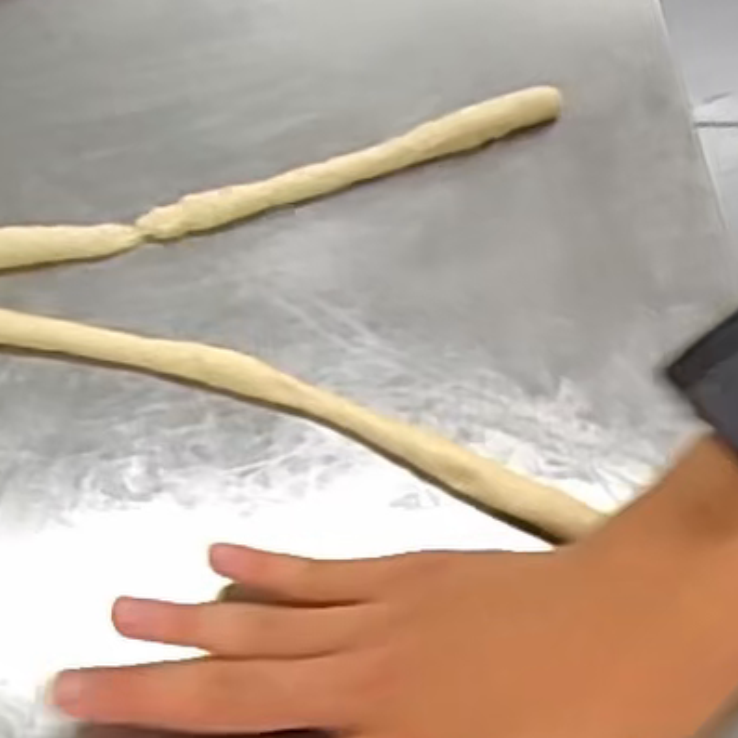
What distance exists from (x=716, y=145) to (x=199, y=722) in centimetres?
133.2

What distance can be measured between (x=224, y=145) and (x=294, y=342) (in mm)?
109

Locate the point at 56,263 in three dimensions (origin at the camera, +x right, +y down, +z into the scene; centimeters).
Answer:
(-12.6, -4.3, 47.2)

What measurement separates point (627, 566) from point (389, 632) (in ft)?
0.250

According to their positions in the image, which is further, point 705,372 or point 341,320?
point 341,320

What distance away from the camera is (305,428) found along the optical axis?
0.442 m

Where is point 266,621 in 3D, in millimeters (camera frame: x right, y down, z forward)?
(-33, 80, 378)

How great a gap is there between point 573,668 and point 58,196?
282 millimetres

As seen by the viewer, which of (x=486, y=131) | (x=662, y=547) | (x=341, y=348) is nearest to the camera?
(x=662, y=547)

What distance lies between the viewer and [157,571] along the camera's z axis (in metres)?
0.422

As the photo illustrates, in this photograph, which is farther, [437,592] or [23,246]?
[23,246]

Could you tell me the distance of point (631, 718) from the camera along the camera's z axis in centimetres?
33.8

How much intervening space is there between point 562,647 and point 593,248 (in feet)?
0.671

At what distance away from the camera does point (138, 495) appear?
1.418 ft

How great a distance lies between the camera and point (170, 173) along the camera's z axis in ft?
1.644

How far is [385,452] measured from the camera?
0.437 metres

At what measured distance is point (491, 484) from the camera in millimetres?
428

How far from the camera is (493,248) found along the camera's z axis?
49.8cm

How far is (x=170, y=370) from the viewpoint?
1.470 feet

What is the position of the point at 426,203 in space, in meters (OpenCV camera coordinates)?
(0.025, -0.071, 0.505)

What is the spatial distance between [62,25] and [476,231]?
0.732 feet

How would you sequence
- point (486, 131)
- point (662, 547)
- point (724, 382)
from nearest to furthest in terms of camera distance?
1. point (724, 382)
2. point (662, 547)
3. point (486, 131)

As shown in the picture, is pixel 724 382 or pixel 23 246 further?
pixel 23 246
